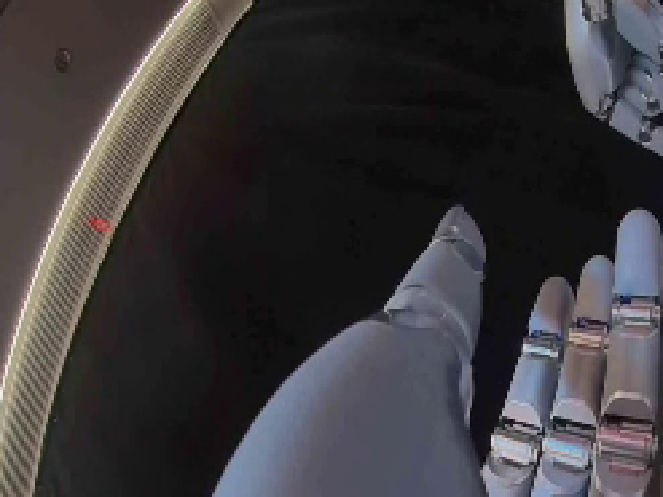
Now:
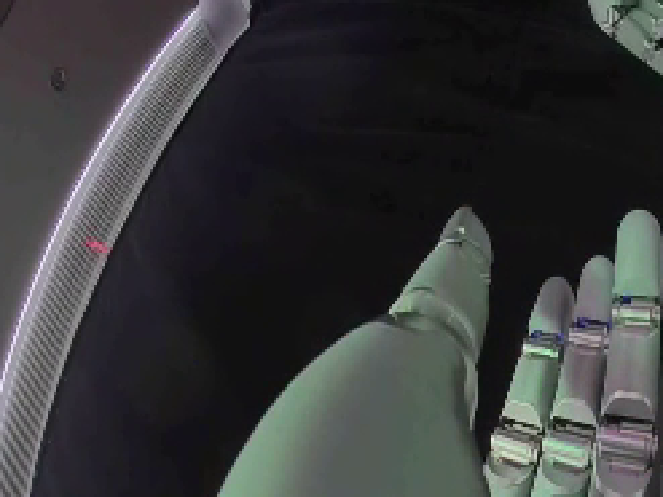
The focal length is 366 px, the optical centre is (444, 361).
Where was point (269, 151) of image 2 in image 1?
[274, 128]
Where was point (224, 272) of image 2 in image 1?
[229, 248]
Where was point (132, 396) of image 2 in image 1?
[139, 372]
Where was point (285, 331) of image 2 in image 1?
[291, 305]
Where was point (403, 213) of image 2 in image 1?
[408, 188]
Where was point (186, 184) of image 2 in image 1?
[191, 161]
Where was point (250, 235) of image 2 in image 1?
[256, 210]
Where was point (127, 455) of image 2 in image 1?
[134, 430]
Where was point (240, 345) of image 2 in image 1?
[246, 318]
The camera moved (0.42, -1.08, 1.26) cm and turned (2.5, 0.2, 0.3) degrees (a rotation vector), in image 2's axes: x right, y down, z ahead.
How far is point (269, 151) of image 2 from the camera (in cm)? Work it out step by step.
Match in image 1: (274, 128)
Lens distortion: too large to triangulate
Depth by eye ≈ 80.2 cm
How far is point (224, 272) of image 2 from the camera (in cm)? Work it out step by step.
Match in image 1: (229, 248)
Lens distortion: too large to triangulate
Depth by eye ≈ 73.3 cm
